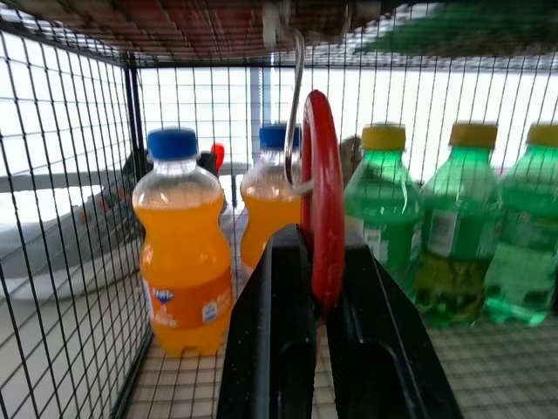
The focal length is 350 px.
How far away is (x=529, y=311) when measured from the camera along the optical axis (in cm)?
30.1

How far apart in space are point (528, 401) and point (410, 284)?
105 mm

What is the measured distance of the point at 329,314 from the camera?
6.5 centimetres

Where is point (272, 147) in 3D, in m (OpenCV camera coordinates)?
(-0.007, -0.044, 0.247)

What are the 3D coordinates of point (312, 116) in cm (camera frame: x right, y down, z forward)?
(0.6, -1.8, 6.5)

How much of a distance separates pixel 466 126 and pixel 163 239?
0.743 ft

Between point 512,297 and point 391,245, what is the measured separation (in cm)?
14.0

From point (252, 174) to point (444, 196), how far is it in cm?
14.7

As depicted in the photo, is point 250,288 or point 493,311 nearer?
point 250,288

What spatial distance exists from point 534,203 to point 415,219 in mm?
101

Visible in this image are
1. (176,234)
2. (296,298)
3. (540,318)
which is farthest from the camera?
(540,318)

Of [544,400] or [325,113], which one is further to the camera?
[544,400]

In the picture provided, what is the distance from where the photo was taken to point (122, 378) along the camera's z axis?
9.68 inches

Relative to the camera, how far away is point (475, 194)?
25.8cm

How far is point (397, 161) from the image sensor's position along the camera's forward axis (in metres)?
0.25

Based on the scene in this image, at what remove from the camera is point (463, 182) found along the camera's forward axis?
25.9cm

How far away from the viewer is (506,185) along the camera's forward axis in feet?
0.91

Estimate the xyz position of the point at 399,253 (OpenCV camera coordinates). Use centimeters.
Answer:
(8.8, 3.3, 25.9)

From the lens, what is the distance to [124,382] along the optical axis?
24.1cm

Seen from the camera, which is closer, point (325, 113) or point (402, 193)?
point (325, 113)

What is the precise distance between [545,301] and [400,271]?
0.463ft

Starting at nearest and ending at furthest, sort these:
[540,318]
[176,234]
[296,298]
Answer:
[296,298], [176,234], [540,318]

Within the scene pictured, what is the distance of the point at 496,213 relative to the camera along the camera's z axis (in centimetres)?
26.4
